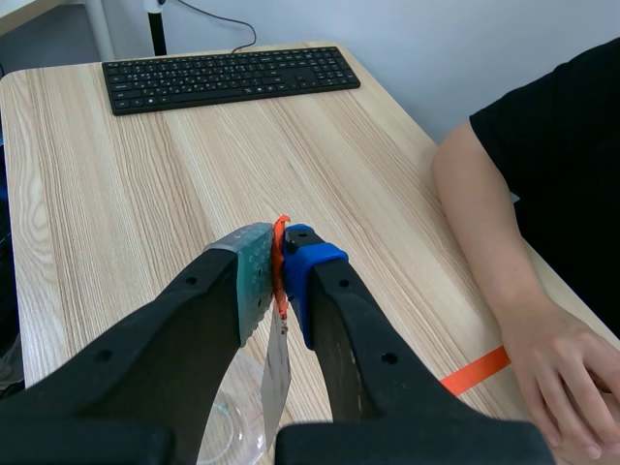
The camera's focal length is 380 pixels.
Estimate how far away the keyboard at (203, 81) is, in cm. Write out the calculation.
Physical size: about 40.5 cm
Edges: (107, 89), (351, 70)
Size in pixels = sqrt((351 - 107)^2 + (89 - 70)^2) = 245 px
Depth = focal length * physical size / size in pixels = 380 * 40.5 / 245 = 62.8 cm
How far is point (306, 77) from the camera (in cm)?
65.7
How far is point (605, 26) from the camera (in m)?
0.58
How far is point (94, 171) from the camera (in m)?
0.48
